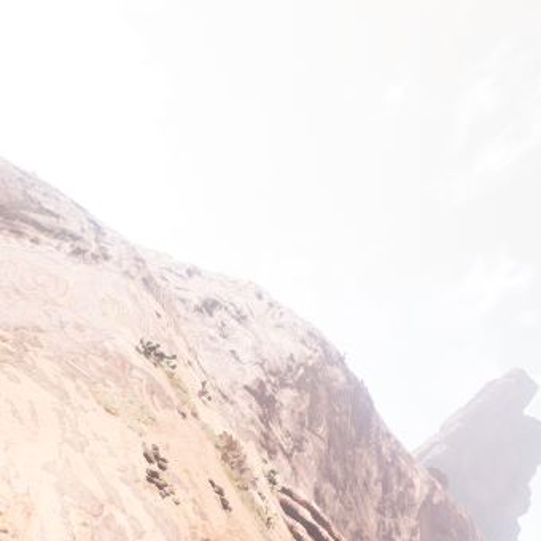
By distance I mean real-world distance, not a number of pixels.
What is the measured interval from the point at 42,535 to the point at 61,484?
103 centimetres

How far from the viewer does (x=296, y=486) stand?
24469 mm

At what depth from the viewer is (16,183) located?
72.5 feet

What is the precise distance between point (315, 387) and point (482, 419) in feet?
177

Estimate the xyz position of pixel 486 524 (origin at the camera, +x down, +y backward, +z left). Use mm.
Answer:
(36217, -68738, -30507)

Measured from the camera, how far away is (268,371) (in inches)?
1208

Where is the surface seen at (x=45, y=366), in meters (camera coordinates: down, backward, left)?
(1.83, -9.16, 4.19)

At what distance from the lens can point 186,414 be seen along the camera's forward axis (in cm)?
1448

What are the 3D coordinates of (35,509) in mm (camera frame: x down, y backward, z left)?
(2552, -5017, 2496)

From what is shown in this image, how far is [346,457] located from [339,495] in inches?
169

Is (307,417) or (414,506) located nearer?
(307,417)

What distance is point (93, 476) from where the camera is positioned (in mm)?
6498

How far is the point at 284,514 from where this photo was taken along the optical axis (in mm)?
18220

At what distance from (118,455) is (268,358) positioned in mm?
24253

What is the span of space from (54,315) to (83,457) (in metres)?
7.20

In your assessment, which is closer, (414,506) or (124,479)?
(124,479)

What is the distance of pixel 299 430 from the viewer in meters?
29.7

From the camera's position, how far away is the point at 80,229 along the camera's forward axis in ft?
68.1

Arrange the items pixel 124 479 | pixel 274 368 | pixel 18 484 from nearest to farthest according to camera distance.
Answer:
1. pixel 18 484
2. pixel 124 479
3. pixel 274 368

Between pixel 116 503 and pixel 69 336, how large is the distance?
702cm

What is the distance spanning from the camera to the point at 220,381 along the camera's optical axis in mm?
25104

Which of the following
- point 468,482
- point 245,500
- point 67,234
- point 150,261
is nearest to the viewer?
point 245,500

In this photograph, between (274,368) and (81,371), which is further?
(274,368)
